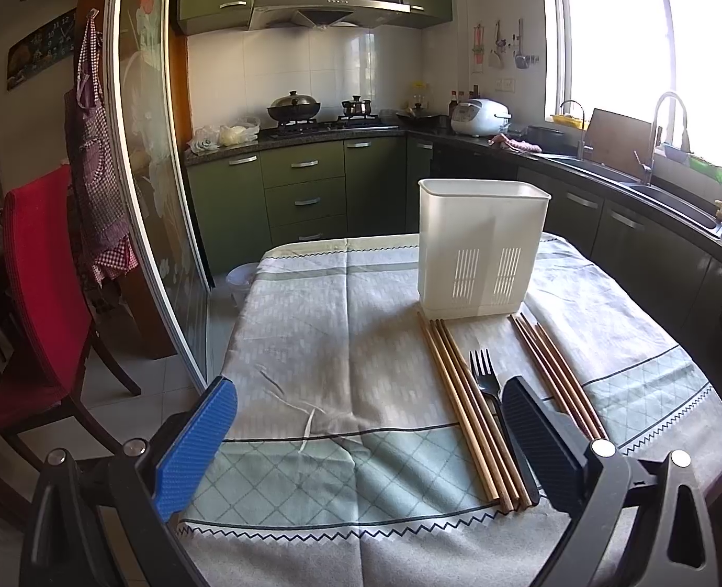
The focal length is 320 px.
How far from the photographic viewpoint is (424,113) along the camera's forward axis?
183.4 centimetres

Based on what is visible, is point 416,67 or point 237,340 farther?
point 416,67

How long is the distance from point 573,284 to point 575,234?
644mm

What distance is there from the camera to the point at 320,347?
1.158 ft

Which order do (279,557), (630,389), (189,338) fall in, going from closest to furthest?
(279,557), (630,389), (189,338)

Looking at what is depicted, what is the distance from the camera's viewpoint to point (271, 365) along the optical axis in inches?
13.09

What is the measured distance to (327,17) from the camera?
1.435 metres

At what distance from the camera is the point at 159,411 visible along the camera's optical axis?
1056mm

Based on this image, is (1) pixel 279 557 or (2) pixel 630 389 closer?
(1) pixel 279 557

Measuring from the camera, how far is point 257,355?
344 millimetres

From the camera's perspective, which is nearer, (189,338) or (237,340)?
(237,340)

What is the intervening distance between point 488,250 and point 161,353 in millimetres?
1501

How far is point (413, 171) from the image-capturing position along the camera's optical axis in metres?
1.801

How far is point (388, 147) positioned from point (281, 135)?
2.068 ft

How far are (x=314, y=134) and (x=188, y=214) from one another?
2.643 ft

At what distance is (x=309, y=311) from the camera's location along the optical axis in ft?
1.340

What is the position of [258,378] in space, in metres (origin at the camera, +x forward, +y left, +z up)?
(0.315, 0.107, -0.088)

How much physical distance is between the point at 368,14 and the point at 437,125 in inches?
35.01

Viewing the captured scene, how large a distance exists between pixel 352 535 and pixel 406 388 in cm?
15.3

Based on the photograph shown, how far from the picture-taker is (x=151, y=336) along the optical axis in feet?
4.092

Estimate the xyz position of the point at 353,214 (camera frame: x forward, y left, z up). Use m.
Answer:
(1.918, 0.044, 0.479)

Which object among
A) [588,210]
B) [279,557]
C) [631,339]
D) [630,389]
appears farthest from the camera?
[588,210]

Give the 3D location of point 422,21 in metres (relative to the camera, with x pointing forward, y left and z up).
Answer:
(1.636, -0.419, 1.912)
